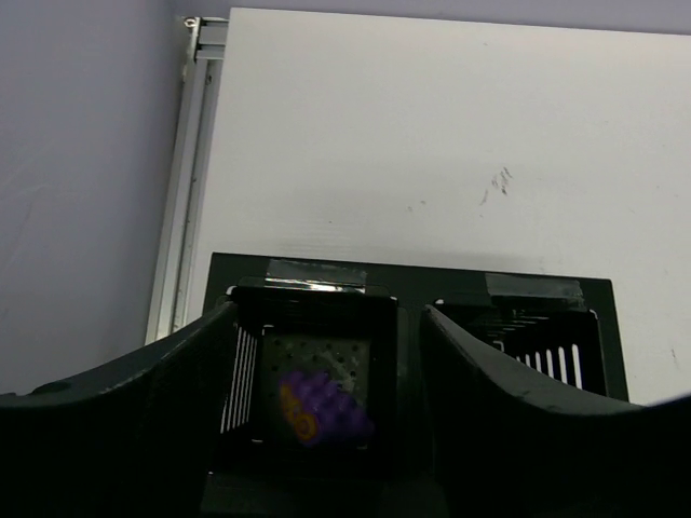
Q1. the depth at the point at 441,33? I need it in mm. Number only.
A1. 403

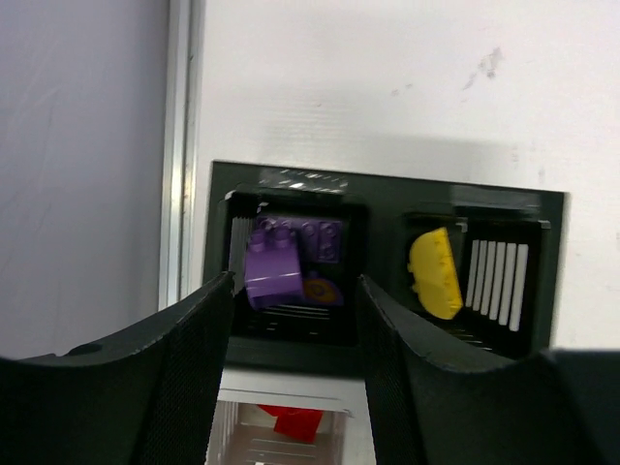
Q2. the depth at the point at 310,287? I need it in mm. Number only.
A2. 267

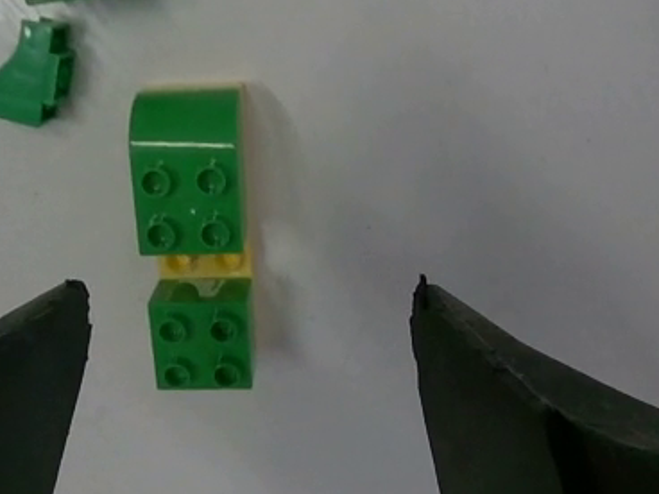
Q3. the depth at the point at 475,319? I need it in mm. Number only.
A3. 124

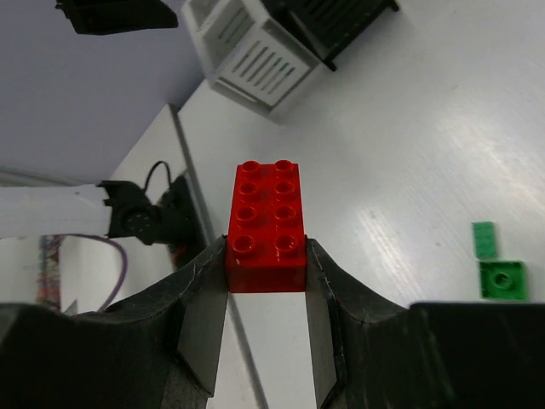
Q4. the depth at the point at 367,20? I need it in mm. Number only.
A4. 419

